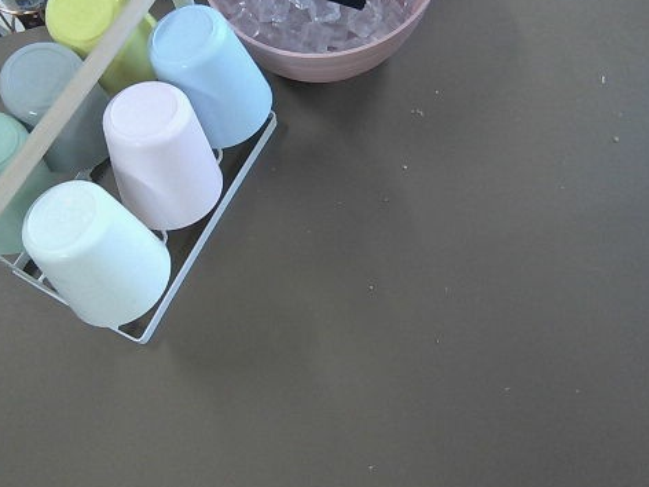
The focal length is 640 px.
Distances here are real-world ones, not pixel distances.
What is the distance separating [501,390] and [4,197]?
37.2 cm

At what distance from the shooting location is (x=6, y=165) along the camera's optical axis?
0.396 m

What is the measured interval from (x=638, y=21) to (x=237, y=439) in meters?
0.513

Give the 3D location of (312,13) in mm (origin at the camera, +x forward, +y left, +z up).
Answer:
(542, 10, 198)

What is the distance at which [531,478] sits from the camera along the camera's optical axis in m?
0.475

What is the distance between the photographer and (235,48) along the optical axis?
16.91 inches

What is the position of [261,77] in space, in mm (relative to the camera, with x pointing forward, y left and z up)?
(469, 46, 123)

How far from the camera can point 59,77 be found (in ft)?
1.347

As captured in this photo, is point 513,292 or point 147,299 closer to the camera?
point 147,299

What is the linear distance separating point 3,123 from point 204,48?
14.0cm

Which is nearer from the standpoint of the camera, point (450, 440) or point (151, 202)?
point (151, 202)

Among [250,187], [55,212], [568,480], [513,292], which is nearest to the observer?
[55,212]

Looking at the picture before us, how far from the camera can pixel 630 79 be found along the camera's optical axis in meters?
0.577

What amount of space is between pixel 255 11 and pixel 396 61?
0.458 feet

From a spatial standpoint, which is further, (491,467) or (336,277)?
(336,277)

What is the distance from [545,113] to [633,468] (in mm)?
291

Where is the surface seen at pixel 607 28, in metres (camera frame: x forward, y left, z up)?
(0.596, -0.260, 0.199)

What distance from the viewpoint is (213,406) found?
49.7 centimetres

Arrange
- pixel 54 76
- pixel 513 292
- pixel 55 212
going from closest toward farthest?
1. pixel 55 212
2. pixel 54 76
3. pixel 513 292

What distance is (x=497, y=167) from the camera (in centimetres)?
55.4

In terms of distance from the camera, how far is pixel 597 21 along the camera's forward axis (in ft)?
1.963

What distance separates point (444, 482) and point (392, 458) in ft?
0.131

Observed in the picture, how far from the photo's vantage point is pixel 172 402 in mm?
498
